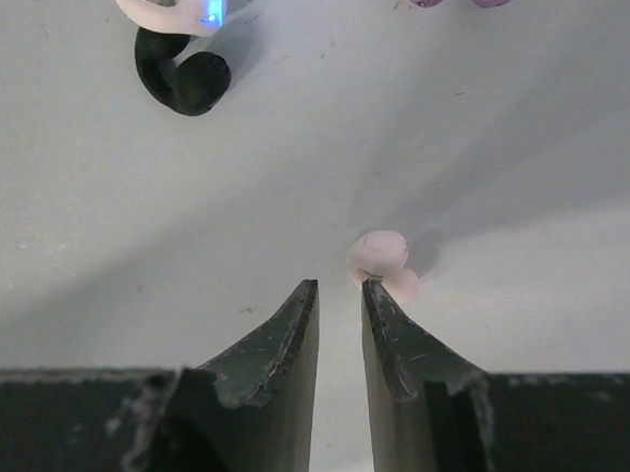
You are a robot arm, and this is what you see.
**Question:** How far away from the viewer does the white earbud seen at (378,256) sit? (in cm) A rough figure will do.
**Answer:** 16 centimetres

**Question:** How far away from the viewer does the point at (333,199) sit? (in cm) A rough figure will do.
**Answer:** 15 centimetres

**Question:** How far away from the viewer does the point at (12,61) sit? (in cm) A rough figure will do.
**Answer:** 14 centimetres

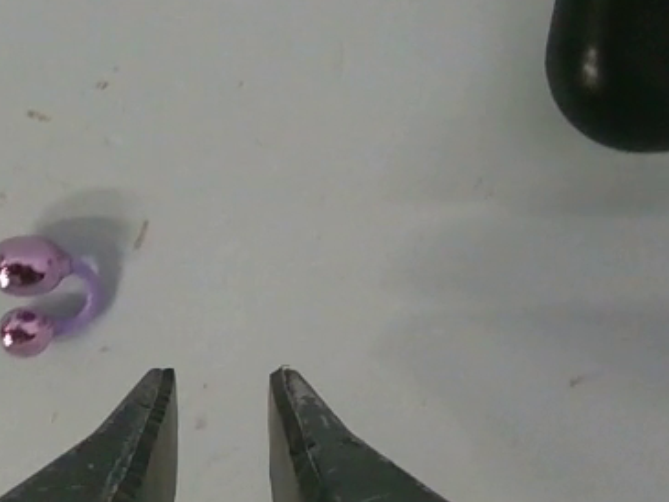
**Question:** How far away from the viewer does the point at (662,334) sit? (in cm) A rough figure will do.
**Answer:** 19 centimetres

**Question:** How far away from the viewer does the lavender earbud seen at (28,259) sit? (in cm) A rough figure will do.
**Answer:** 18 centimetres

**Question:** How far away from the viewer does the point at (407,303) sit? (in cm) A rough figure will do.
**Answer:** 19 centimetres

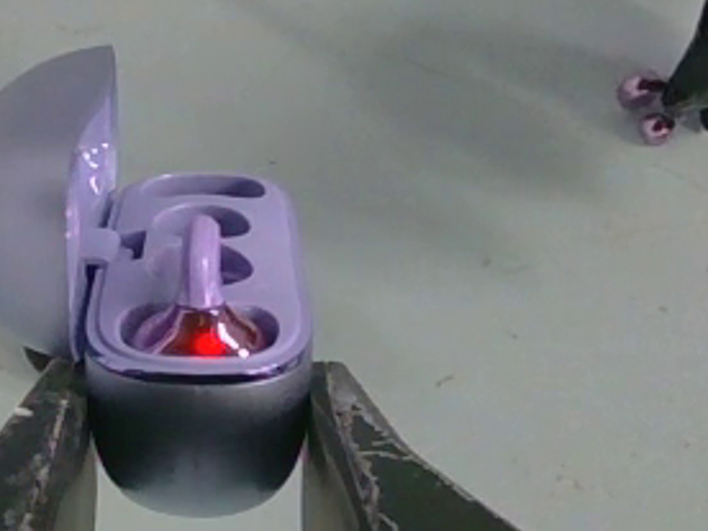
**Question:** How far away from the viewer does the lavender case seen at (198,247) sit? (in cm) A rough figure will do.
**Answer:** 13 centimetres

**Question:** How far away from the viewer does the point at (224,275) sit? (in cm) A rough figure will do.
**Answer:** 14 centimetres

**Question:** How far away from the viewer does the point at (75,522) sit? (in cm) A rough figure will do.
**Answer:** 9 centimetres

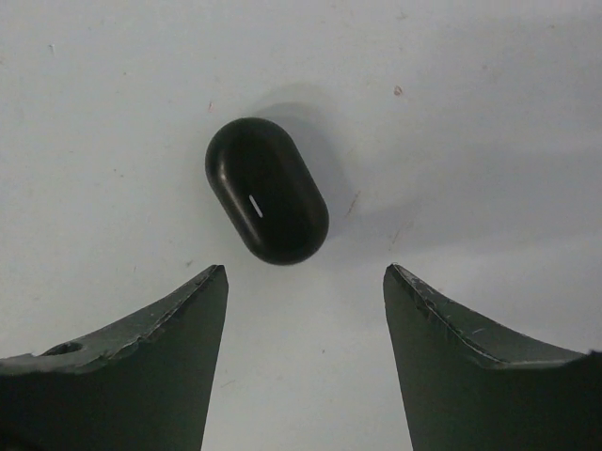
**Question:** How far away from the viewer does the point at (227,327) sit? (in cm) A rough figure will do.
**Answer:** 20 centimetres

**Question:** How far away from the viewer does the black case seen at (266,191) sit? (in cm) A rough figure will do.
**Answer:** 17 centimetres

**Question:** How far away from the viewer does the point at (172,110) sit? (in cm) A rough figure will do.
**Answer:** 17 centimetres

